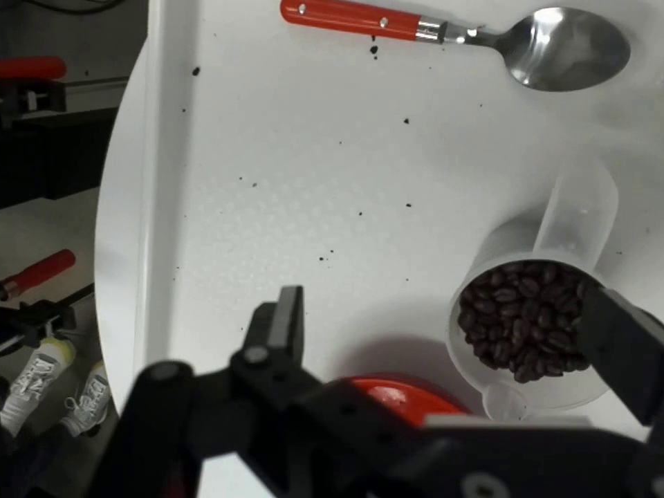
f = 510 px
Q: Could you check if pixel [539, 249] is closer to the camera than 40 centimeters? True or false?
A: true
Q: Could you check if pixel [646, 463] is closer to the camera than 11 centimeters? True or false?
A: true
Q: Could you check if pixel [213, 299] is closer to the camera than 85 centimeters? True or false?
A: true
